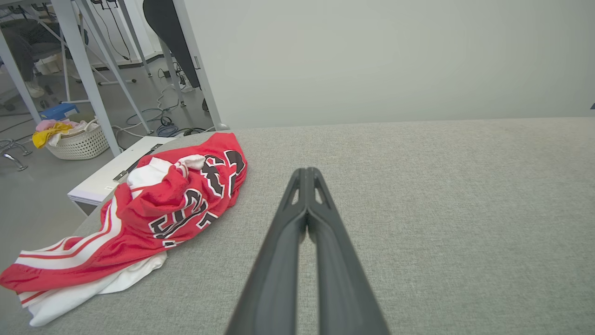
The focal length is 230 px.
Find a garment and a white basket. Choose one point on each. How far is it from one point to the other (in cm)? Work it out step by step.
Garment: pixel (178, 192), depth ≈ 21.9 cm
White basket: pixel (81, 145), depth ≈ 105.2 cm
Offset across the image ≈ 92.4 cm
Depth offset = 105.2 - 21.9 = 83.3 cm
Straight-line distance = sqrt(offset across the image^2 + depth offset^2) = sqrt(92.4^2 + 83.3^2) = 124.4 cm
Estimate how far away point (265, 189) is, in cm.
31.4
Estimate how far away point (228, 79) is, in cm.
66.1
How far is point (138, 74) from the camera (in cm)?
230.6
